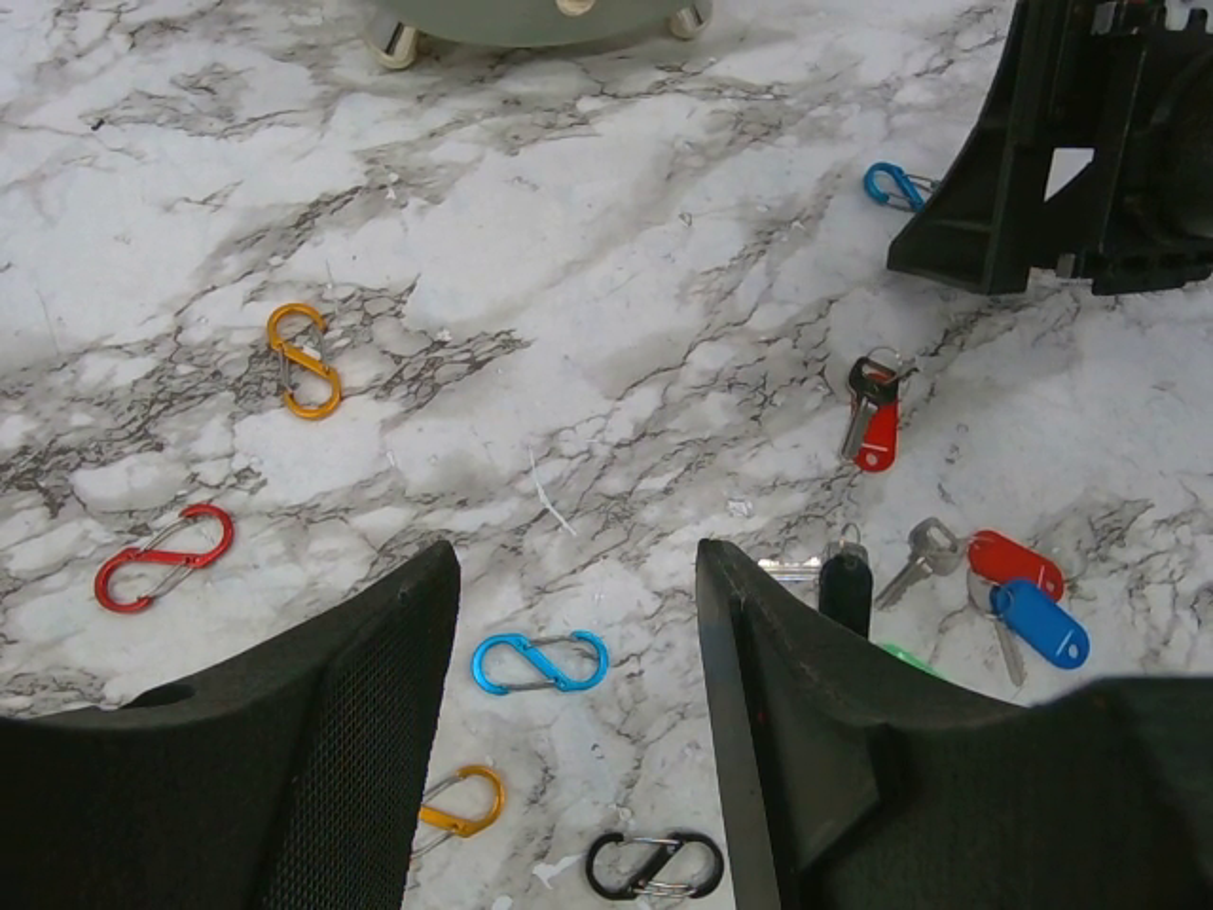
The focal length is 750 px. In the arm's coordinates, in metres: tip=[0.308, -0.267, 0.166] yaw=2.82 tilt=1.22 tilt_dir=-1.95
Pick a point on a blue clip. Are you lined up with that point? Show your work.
Blue clip: at (527, 645)
Spot straight below the gripper: (530, 640)
Gap right in the picture ≈ -0.002 m
Gap up in the picture ≈ -0.002 m
Picture right, in the arm's axes = (cos(yaw), sin(yaw)) = (cos(2.82), sin(2.82)) = (-0.949, 0.316)
Picture up, in the arm's axes = (-sin(yaw), cos(yaw)) = (-0.316, -0.949)
Move = gap right * picture right + gap up * picture up = -0.002 * (-0.949, 0.316) + (-0.002) * (-0.316, -0.949) = (0.003, 0.001) m
New position = tip + move = (0.308, -0.267) + (0.003, 0.001) = (0.311, -0.266) m
Length of the move = sqrt(0.003^2 + 0.001^2) = 0.003 m
Lined up (within 0.02 m)? 0.003 < 0.02, so yes
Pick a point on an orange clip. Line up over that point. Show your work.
Orange clip: at (289, 351)
Spot straight below the gripper: (530, 640)
Gap right in the picture ≈ -0.102 m
Gap up in the picture ≈ 0.114 m
Picture right, in the arm's axes = (cos(yaw), sin(yaw)) = (cos(2.82), sin(2.82)) = (-0.949, 0.316)
Picture up, in the arm's axes = (-sin(yaw), cos(yaw)) = (-0.316, -0.949)
Move = gap right * picture right + gap up * picture up = -0.102 * (-0.949, 0.316) + 0.114 * (-0.316, -0.949) = (0.061, -0.140) m
New position = tip + move = (0.308, -0.267) + (0.061, -0.140) = (0.369, -0.407) m
Length of the move = sqrt(0.061^2 + (-0.140)^2) = 0.153 m
Already lined up (within 0.02 m)? 0.153 >= 0.02, so no
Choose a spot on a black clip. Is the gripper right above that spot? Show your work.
Black clip: at (637, 882)
Spot straight below the gripper: (530, 640)
Gap right in the picture ≈ 0.041 m
Gap up in the picture ≈ -0.085 m
Picture right, in the arm's axes = (cos(yaw), sin(yaw)) = (cos(2.82), sin(2.82)) = (-0.949, 0.316)
Picture up, in the arm's axes = (-sin(yaw), cos(yaw)) = (-0.316, -0.949)
Move = gap right * picture right + gap up * picture up = 0.041 * (-0.949, 0.316) + (-0.085) * (-0.316, -0.949) = (-0.012, 0.094) m
New position = tip + move = (0.308, -0.267) + (-0.012, 0.094) = (0.296, -0.173) m
Length of the move = sqrt((-0.012)^2 + 0.094^2) = 0.095 m
Lined up (within 0.02 m)? 0.095 >= 0.02, so no
